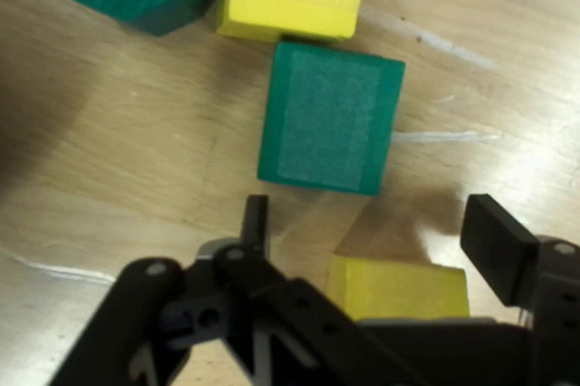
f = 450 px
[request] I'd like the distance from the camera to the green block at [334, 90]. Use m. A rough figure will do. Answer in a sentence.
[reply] The camera is separated from the green block at [334, 90] by 0.13 metres.
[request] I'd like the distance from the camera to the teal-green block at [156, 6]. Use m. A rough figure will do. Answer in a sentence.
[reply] The camera is separated from the teal-green block at [156, 6] by 0.11 metres.
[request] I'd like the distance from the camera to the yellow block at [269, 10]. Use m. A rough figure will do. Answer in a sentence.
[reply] The camera is separated from the yellow block at [269, 10] by 0.11 metres.
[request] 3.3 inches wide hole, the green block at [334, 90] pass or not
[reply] Yes
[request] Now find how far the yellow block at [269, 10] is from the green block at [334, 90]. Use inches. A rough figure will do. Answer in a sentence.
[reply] The 3D distance between the green block at [334, 90] and the yellow block at [269, 10] comes to 1 inch.
